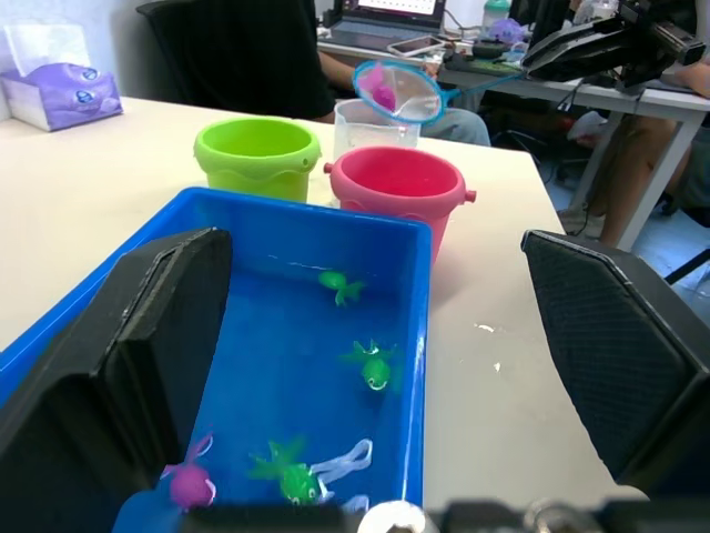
[request] Pick the nearer of the spot at pixel [408, 453] and the spot at pixel [458, 380].
[reply] spot at pixel [408, 453]
[request] Guess how far the spot at pixel [564, 317] is from the lens. Give it in centimeters. Leave out the unit.
[reply] 8.3
[request] How far does the spot at pixel [393, 244] lie from the point of view of this shot (centimeters)? Leave out the unit.
[reply] 31.8
[request] Seen from the camera, which is farther off, the spot at pixel [576, 332] or the spot at pixel [154, 22]?
[reply] spot at pixel [154, 22]
[request] What's the depth of the spot at pixel [455, 339] in this frame (centimeters)? Leave out the unit.
[reply] 32.6
[request] Say how far the spot at pixel [576, 332] is from the spot at pixel [154, 22]. Give it in centimeters. Leave out the unit.
[reply] 99.8
[request] Estimate, in the real 3D scene, the distance from the spot at pixel [458, 380] to the spot at pixel [408, 453]. Give it in centimeters. Leave out the unit.
[reply] 12.9
